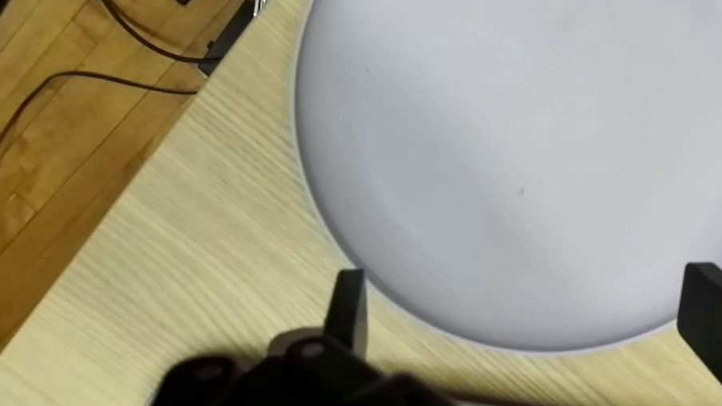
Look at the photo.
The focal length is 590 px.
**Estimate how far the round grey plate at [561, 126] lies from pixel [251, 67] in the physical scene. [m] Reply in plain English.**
Measured point to point, pixel [251, 67] and the round grey plate at [561, 126] are 0.167 meters apart.

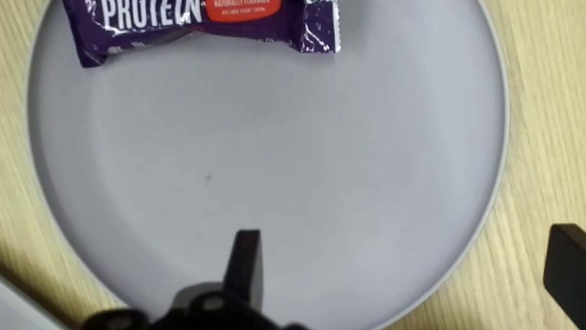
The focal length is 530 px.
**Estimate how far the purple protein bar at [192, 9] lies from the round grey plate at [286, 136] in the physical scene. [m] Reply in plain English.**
Measured point to point, the round grey plate at [286, 136] and the purple protein bar at [192, 9] are 0.083 meters apart.

